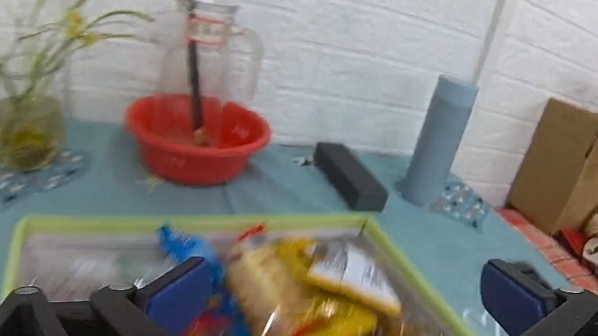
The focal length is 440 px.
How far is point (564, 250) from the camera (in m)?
0.797
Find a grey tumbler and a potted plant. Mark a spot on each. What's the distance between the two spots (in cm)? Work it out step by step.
Grey tumbler: at (452, 100), depth ≈ 58.9 cm
Potted plant: at (24, 121), depth ≈ 40.6 cm
Offset across the image ≈ 52.4 cm
Depth offset = 58.9 - 40.6 = 18.3 cm
Distance = sqrt(offset across the image^2 + depth offset^2) = sqrt(52.4^2 + 18.3^2) = 55.5 cm
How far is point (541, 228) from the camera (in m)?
0.863
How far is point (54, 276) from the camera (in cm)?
24.1
